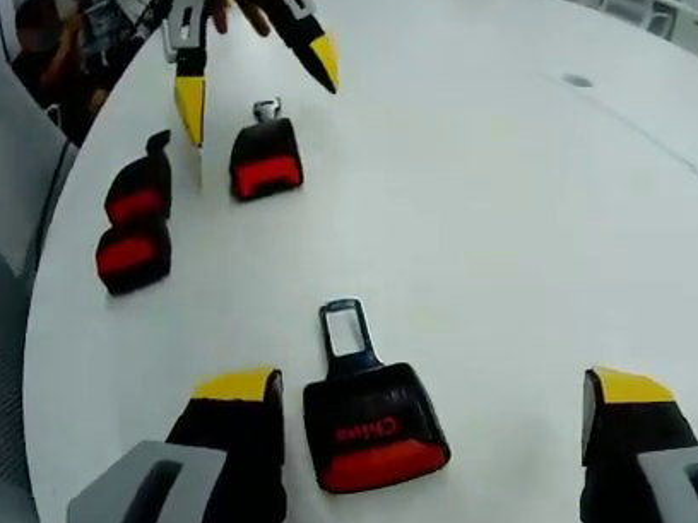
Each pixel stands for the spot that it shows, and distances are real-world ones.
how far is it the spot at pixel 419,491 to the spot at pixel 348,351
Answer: 2.8 inches
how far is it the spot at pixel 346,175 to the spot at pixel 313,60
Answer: 3.7 inches
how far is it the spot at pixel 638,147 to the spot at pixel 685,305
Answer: 7.1 inches
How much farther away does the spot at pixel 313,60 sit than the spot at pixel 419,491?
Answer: 4.8 inches
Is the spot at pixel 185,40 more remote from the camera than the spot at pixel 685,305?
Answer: Yes
